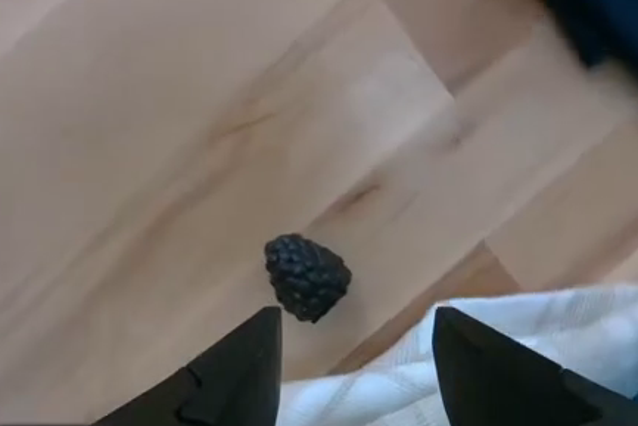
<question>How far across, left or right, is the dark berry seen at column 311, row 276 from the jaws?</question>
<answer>0.013 meters to the left</answer>
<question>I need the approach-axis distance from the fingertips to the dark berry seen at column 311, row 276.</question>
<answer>approximately 0.032 meters</answer>
